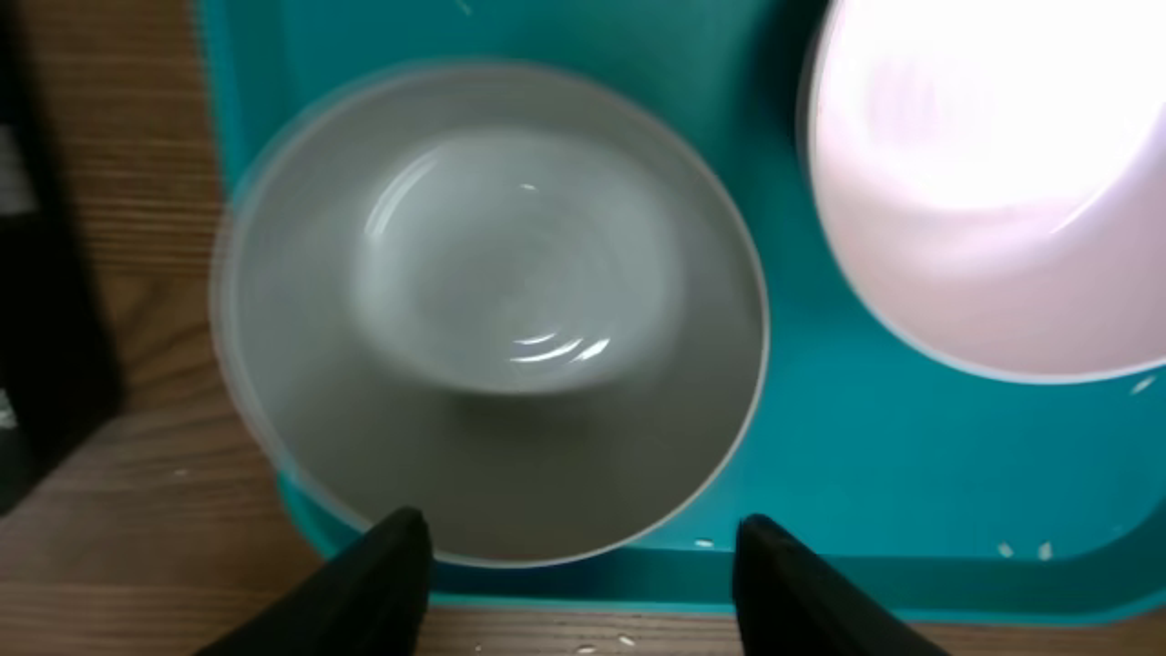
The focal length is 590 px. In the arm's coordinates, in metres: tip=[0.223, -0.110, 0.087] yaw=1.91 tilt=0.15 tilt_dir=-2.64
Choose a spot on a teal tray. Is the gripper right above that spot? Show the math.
Teal tray: at (917, 463)
Spot straight below the gripper: (589, 348)
Gap right in the image ≈ 0.110 m
Gap up in the image ≈ -0.040 m
Image right, in the arm's axes = (cos(yaw), sin(yaw)) = (cos(1.91), sin(1.91)) = (-0.333, 0.943)
Image up, in the arm's axes = (-sin(yaw), cos(yaw)) = (-0.943, -0.333)
Move = gap right × image right + gap up × image up = 0.110 × (-0.333, 0.943) + (-0.040) × (-0.943, -0.333) = (0.001, 0.117) m
Goal = tip + move = (0.223, -0.110) + (0.001, 0.117) = (0.224, 0.007) m
Distance to move = √(0.001² + 0.117²) = 0.117 m
Lined up (within 0.02 m)? 0.117 ≥ 0.02, so no
